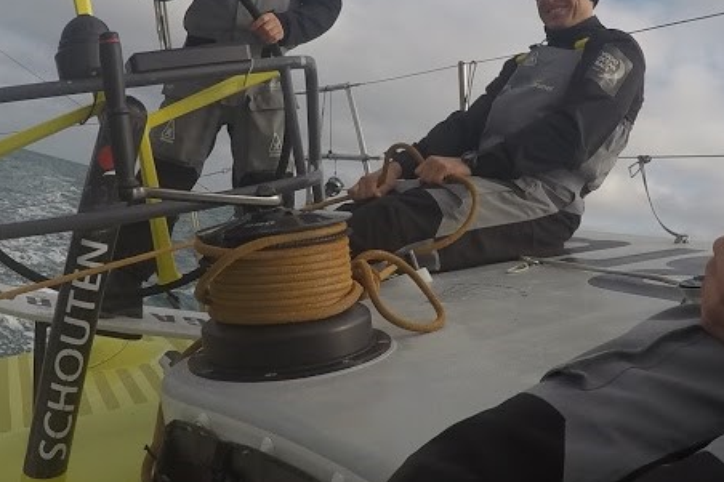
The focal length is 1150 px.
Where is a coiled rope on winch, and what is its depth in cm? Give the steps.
Position in the image: (316, 273)
Endpoints: (194, 290), (474, 221)
Apparent size = √((474 - 194)² + (290 - 221)²) = 288 px
Real size ≈ 47.1 cm
Distance = focal length · real size / apparent size = 1150 · 47.1 / 288 = 188.1 cm
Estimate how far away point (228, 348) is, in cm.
184.6
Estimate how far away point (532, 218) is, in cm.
313.8
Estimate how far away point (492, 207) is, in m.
3.06
